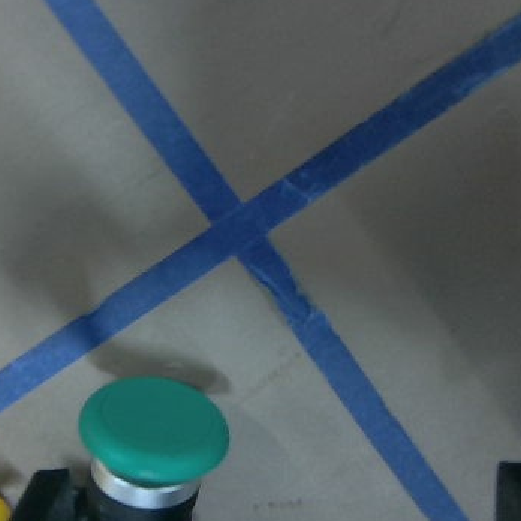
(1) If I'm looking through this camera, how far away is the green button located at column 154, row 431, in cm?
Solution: Depth: 17.1 centimetres.
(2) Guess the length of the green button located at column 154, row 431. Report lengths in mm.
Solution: My estimate is 37 millimetres.
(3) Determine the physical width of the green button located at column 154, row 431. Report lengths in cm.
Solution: Approximately 2.6 centimetres.
